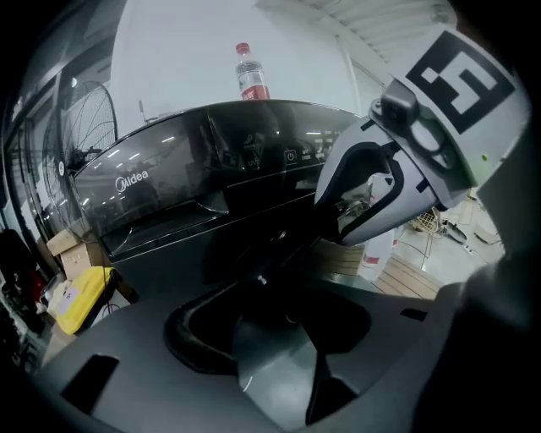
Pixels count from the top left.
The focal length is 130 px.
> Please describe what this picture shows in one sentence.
A wide-angle view from a gripper shows a glossy black Midea appliance with a red-capped bottle on top, a white device bearing a black-and-white square marker at the right, and a yellow object at the left.
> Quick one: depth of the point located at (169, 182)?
12.1 centimeters
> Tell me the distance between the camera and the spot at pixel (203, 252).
16.2 centimeters
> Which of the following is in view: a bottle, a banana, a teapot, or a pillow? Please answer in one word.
Bottle
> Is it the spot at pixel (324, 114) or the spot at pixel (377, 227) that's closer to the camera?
the spot at pixel (377, 227)
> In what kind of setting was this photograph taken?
An indoor room with white walls
